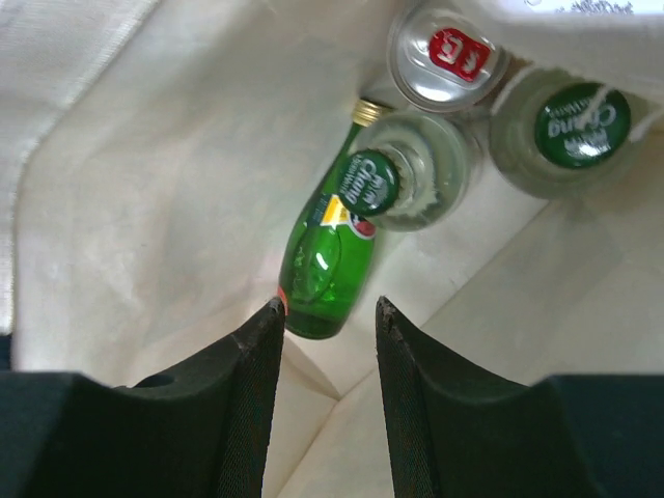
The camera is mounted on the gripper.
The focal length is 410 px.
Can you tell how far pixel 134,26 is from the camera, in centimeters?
The camera is 10.2cm from pixel 134,26.
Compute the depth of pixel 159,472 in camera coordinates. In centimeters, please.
Estimated at 5.1cm.
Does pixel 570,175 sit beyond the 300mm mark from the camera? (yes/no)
No
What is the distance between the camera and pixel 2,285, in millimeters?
I'd say 155mm.
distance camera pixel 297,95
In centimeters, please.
It's about 19.2cm away.
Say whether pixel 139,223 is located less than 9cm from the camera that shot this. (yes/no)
No
